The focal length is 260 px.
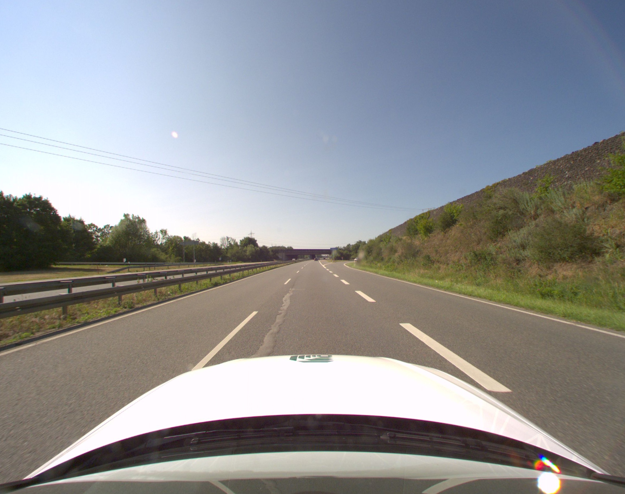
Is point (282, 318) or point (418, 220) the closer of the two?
point (282, 318)

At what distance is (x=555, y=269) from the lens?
37.6 feet

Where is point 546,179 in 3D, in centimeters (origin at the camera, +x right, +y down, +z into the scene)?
(1335, -376, 1531)

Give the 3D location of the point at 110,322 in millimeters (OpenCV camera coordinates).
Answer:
(-4974, 1840, 6204)

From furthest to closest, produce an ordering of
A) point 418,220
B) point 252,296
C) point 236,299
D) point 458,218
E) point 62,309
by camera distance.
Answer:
1. point 418,220
2. point 458,218
3. point 252,296
4. point 236,299
5. point 62,309

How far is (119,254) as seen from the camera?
62026 mm

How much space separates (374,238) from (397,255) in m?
27.6

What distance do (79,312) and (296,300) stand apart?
653 cm

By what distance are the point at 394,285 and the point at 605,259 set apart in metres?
8.06

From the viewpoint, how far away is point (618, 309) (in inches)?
301

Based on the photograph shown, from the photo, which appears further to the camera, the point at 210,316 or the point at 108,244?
the point at 108,244

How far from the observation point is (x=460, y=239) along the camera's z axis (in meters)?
21.6

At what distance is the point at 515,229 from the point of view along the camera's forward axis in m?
15.9

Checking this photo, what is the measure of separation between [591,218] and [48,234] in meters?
55.5

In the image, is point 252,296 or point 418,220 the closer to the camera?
point 252,296

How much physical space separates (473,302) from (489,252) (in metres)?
7.91

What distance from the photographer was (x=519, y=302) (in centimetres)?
844

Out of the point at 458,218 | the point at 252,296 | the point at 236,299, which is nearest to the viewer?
the point at 236,299

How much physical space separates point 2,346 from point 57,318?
2.26m

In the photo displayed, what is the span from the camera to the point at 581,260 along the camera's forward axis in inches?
408

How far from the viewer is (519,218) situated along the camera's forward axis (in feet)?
54.1

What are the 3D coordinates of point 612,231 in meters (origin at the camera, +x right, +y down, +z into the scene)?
(11.60, -0.56, 10.35)

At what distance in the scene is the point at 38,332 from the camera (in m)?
5.54
